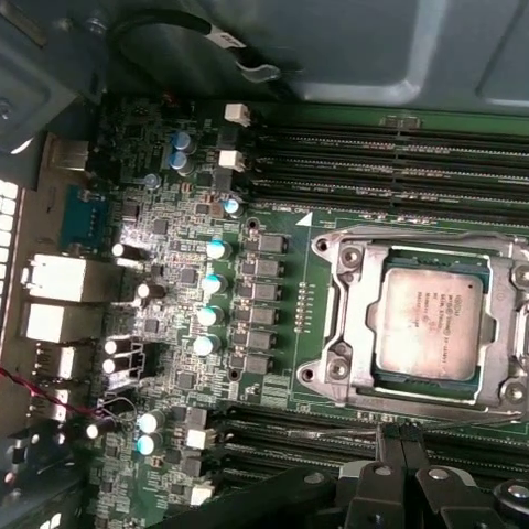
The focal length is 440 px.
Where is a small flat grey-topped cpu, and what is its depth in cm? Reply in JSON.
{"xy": [431, 322], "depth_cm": 17.2}
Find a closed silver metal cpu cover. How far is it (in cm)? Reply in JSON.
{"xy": [341, 315], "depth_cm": 17.9}
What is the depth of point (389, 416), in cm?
17.8
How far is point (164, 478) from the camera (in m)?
0.19
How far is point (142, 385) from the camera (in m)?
0.19
